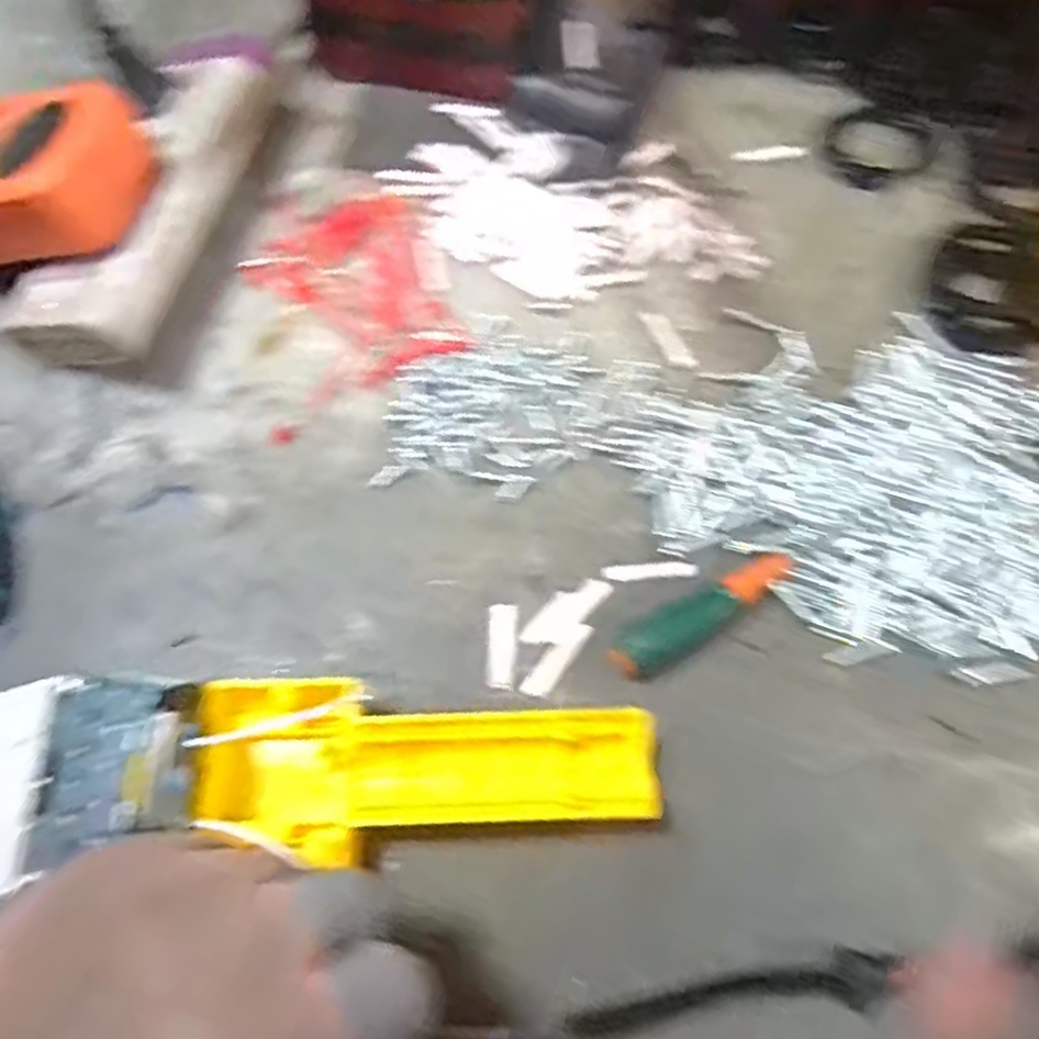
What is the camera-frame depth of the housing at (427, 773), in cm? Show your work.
Edge pixels: (196, 773), (658, 773)
Actual span across the view ≈ 15.7 cm
Span in pixels = 658 - 196 = 462 px
Focal length ≈ 780 px
Depth = focal length * actual span / span in pixels = 780 * 15.7 / 462 = 26.5 cm
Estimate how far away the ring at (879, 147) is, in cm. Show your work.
Edge pixels: (821, 147), (938, 147)
Actual span across the view ≈ 5.8 cm
Span in pixels = 938 - 821 = 117 px
Depth = focal length * actual span / span in pixels = 780 * 5.8 / 117 = 38.7 cm
